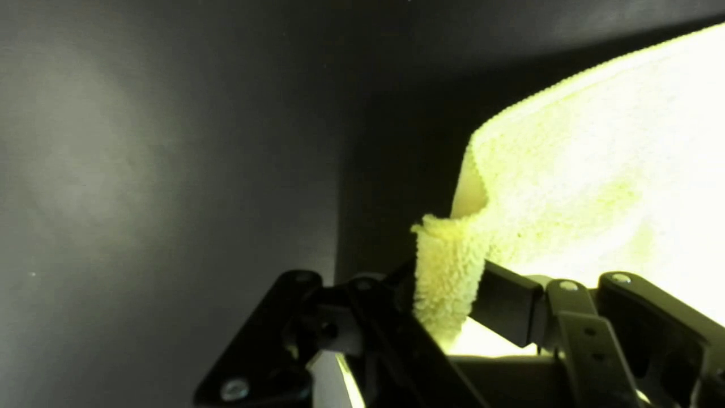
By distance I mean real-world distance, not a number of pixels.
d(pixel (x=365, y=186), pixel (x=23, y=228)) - 178 millimetres.
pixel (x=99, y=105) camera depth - 195 millimetres.
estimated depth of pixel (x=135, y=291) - 229 millimetres.
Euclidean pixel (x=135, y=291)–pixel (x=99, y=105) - 101 millimetres.
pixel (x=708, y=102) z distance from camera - 187 millimetres.
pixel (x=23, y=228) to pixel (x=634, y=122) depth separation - 29 millimetres.
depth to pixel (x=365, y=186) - 215 millimetres.
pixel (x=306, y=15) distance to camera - 184 millimetres.
